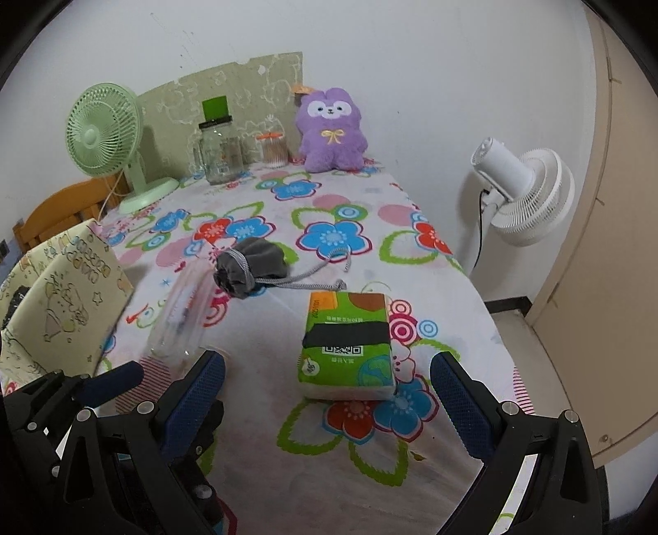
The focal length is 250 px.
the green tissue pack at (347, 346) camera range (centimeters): 14.3
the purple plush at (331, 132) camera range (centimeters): 42.8
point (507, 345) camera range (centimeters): 92.1
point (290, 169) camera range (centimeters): 49.4
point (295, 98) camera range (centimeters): 47.8
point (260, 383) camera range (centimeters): 15.1
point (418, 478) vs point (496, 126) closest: point (418, 478)
